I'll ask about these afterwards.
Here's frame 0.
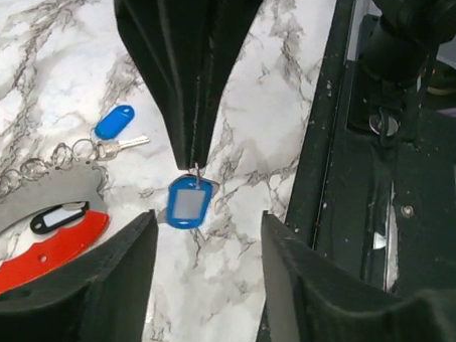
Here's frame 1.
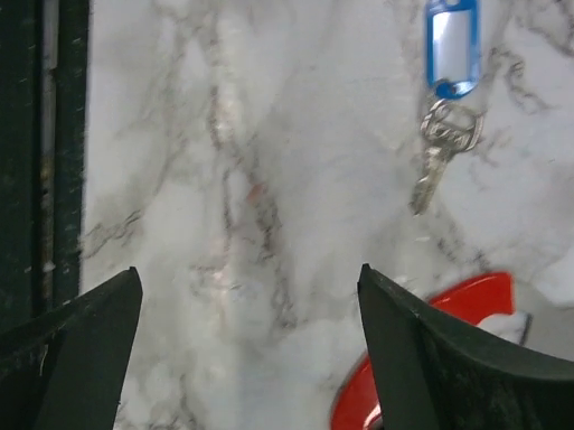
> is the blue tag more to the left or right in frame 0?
Left.
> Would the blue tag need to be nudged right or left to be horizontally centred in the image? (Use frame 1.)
Left.
